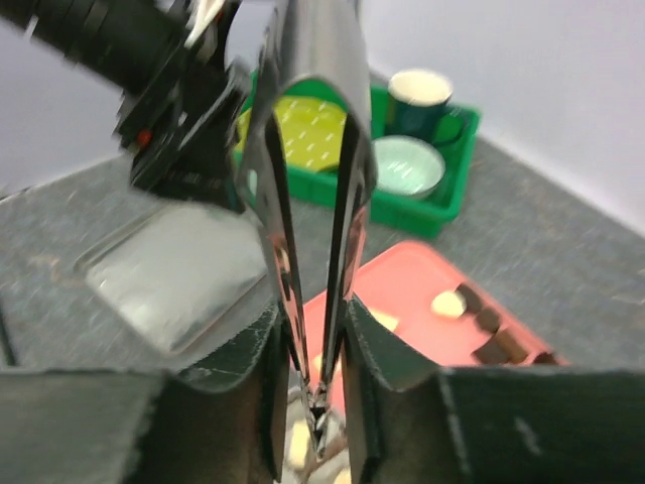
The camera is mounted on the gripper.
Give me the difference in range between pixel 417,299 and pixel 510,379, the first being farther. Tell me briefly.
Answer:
In this image, pixel 417,299 is behind pixel 510,379 by roughly 416mm.
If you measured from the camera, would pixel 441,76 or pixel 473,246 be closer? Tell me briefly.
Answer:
In the depth comparison of pixel 441,76 and pixel 473,246, the closer one is pixel 473,246.
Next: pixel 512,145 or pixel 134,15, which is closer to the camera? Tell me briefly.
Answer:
Looking at pixel 512,145 and pixel 134,15, what sits nearer the lens is pixel 134,15.
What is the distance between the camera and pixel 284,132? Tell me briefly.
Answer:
Pixel 284,132 has a depth from the camera of 630mm.
